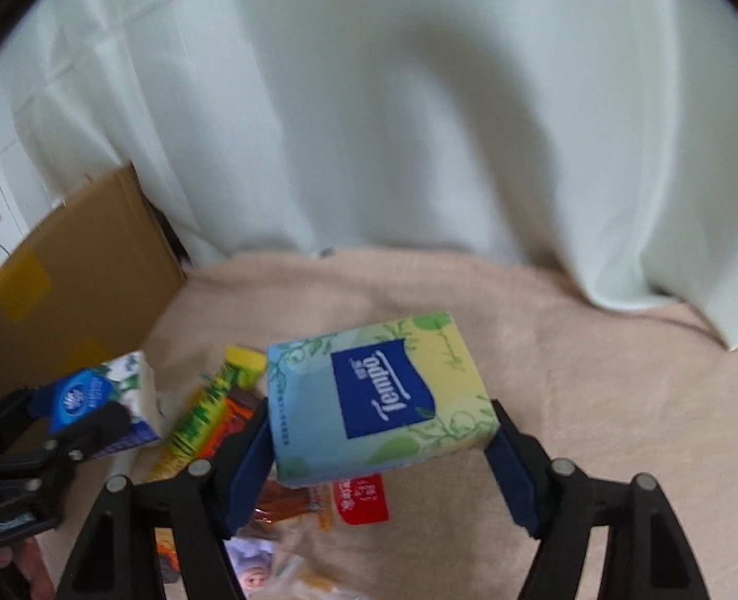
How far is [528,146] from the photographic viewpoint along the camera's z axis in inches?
5.19

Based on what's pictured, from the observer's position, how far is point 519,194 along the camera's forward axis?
0.577 ft

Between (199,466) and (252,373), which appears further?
(252,373)

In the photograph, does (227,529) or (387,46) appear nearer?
(227,529)

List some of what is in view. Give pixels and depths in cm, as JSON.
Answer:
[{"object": "yellow-green snack bar", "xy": [213, 402], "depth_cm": 18.0}, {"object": "Tempo tissue pack", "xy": [379, 397], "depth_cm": 9.5}]

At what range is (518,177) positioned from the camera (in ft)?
0.527

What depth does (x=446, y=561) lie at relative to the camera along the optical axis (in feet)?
0.375

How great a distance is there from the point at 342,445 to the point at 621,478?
164 mm

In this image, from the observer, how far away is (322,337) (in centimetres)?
11.2

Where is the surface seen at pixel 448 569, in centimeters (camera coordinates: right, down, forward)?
(3.8, 13.1, 11.1)

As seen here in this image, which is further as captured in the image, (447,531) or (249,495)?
(447,531)

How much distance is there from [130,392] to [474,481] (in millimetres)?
185

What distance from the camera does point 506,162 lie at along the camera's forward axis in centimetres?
15.7

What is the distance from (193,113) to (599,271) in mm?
327

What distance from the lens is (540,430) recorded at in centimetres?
15.4

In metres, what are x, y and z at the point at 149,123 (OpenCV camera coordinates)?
(-0.189, -0.154, 0.193)

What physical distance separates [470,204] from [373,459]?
7.21 inches

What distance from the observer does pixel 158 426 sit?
0.129m
